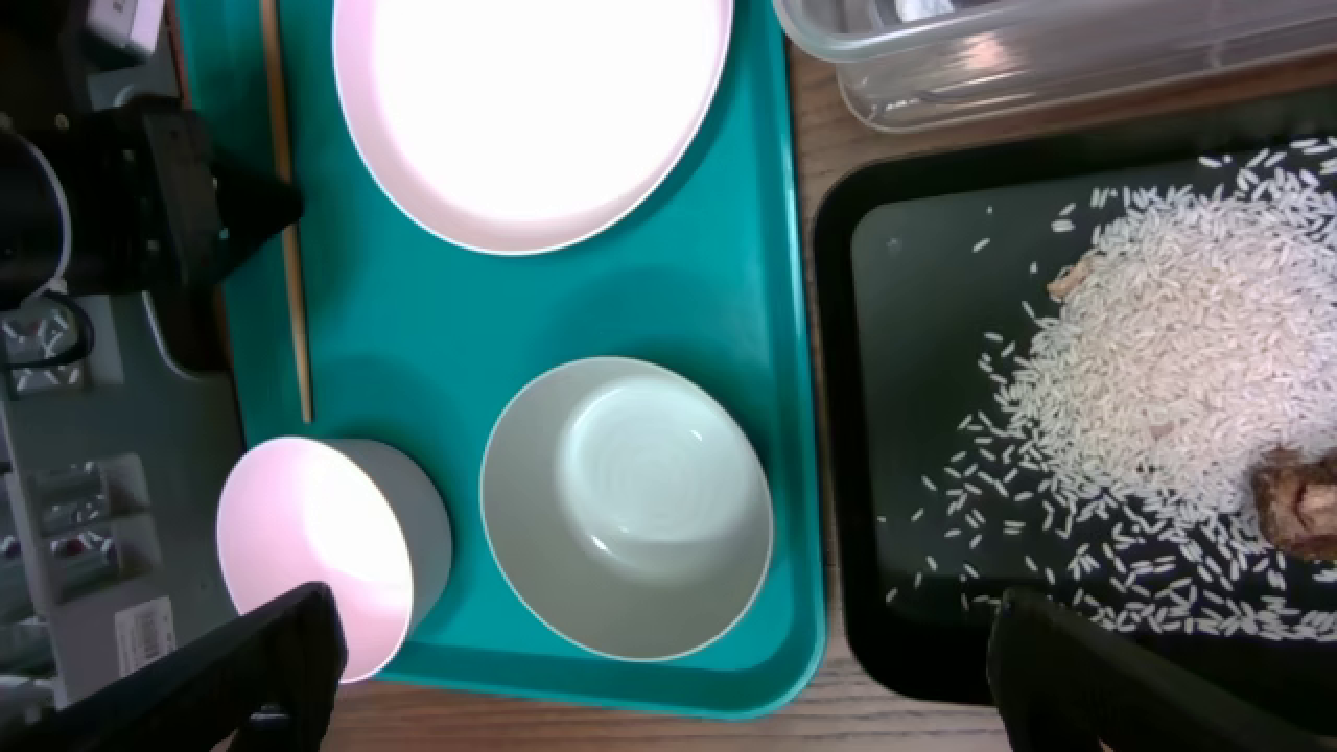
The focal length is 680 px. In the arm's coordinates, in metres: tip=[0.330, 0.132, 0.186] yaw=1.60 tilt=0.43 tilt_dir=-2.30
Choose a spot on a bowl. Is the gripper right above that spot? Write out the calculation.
Bowl: pixel (629, 523)
Where the gripper would land: (810, 401)
Offset right in the picture ≈ -0.079 m
Offset up in the picture ≈ -0.063 m
Picture right, in the arm's axes = (cos(yaw), sin(yaw)) = (cos(1.60), sin(1.60)) = (-0.029, 1.000)
Picture up, in the arm's axes = (-sin(yaw), cos(yaw)) = (-1.000, -0.029)
Move = offset right · picture right + offset up · picture up = -0.079 · (-0.029, 1.000) + (-0.063) · (-1.000, -0.029) = (0.065, -0.077) m
New position = tip + move = (0.330, 0.132) + (0.065, -0.077) = (0.395, 0.055) m
Distance to move = √(0.065² + (-0.077)²) = 0.101 m
Lined up (within 0.02 m)? 0.101 ≥ 0.02, so no
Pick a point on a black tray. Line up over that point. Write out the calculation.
Black tray: pixel (916, 640)
Where the gripper would land: (810, 401)
Offset right in the picture ≈ 0.045 m
Offset up in the picture ≈ -0.096 m
Picture right, in the arm's axes = (cos(yaw), sin(yaw)) = (cos(1.60), sin(1.60)) = (-0.029, 1.000)
Picture up, in the arm's axes = (-sin(yaw), cos(yaw)) = (-1.000, -0.029)
Move = offset right · picture right + offset up · picture up = 0.045 · (-0.029, 1.000) + (-0.096) · (-1.000, -0.029) = (0.095, 0.048) m
New position = tip + move = (0.330, 0.132) + (0.095, 0.048) = (0.425, 0.180) m
Distance to move = √(0.095² + 0.048²) = 0.106 m
Lined up before moving (within 0.02 m)? 0.106 ≥ 0.02, so no
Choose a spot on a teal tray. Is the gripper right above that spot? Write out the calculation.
Teal tray: pixel (443, 322)
Where the gripper would land: (810, 401)
Offset right in the picture ≈ -0.179 m
Offset up in the picture ≈ 0.025 m
Picture right, in the arm's axes = (cos(yaw), sin(yaw)) = (cos(1.60), sin(1.60)) = (-0.029, 1.000)
Picture up, in the arm's axes = (-sin(yaw), cos(yaw)) = (-1.000, -0.029)
Move = offset right · picture right + offset up · picture up = -0.179 · (-0.029, 1.000) + 0.025 · (-1.000, -0.029) = (-0.020, -0.180) m
New position = tip + move = (0.330, 0.132) + (-0.020, -0.180) = (0.310, -0.048) m
Distance to move = √((-0.020)² + (-0.180)²) = 0.181 m
Lined up (within 0.02 m)? 0.181 ≥ 0.02, so no
